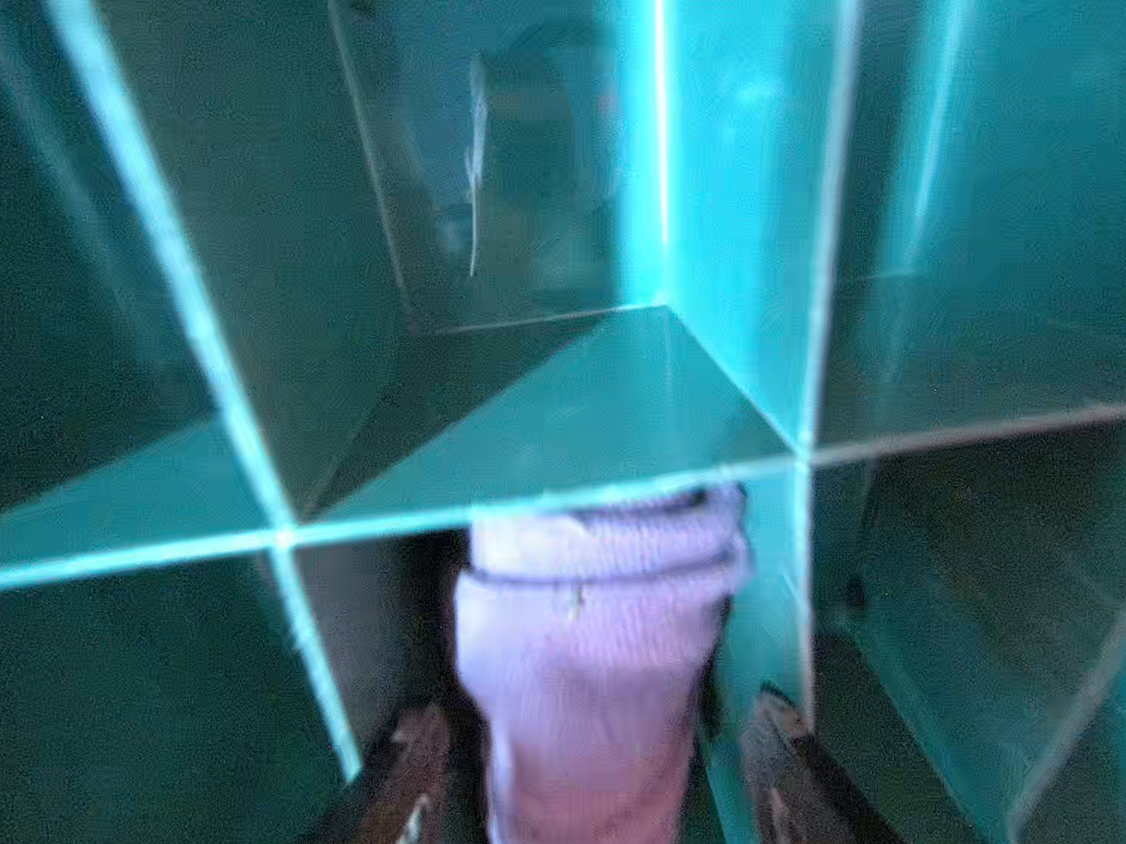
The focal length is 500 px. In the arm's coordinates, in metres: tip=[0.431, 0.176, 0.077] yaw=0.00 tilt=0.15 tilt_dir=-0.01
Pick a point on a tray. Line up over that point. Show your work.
Tray: at (560, 437)
Spot straight below the gripper: (594, 723)
Offset right in the picture ≈ -0.004 m
Offset up in the picture ≈ 0.055 m
Picture right, in the arm's axes = (cos(yaw), sin(yaw)) = (cos(0.00), sin(0.00)) = (1.000, 0.000)
Picture up, in the arm's axes = (-sin(yaw), cos(yaw)) = (0.000, 1.000)
Move = offset right · picture right + offset up · picture up = -0.004 · (1.000, 0.000) + 0.055 · (0.000, 1.000) = (-0.004, 0.055) m
Goal = tip + move = (0.431, 0.176) + (-0.004, 0.055) = (0.427, 0.231) m
Distance to move = √((-0.004)² + 0.055²) = 0.055 m
Lined up already (within 0.02 m)? 0.055 ≥ 0.02, so no
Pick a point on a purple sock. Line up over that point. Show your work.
Purple sock: at (590, 644)
Spot straight below the gripper: (594, 723)
Offset right in the picture ≈ -0.001 m
Offset up in the picture ≈ 0.024 m
Picture right, in the arm's axes = (cos(yaw), sin(yaw)) = (cos(0.00), sin(0.00)) = (1.000, 0.000)
Picture up, in the arm's axes = (-sin(yaw), cos(yaw)) = (0.000, 1.000)
Move = offset right · picture right + offset up · picture up = -0.001 · (1.000, 0.000) + 0.024 · (0.000, 1.000) = (-0.001, 0.024) m
Goal = tip + move = (0.431, 0.176) + (-0.001, 0.024) = (0.430, 0.200) m
Distance to move = √((-0.001)² + 0.024²) = 0.024 m
Lined up already (within 0.02 m)? 0.024 ≥ 0.02, so no
